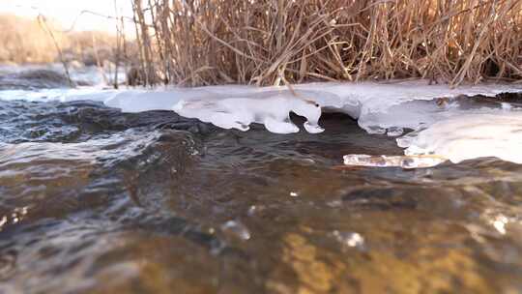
The floating ice fragment at (392, 161): how long? [mm] Roughly is fine. Answer: Maybe 140 mm.
How much distance separates the camera from the floating ice fragment at (392, 161)? [mm] Roughly is fine. Answer: The camera is 723 mm from the floating ice fragment at (392, 161).
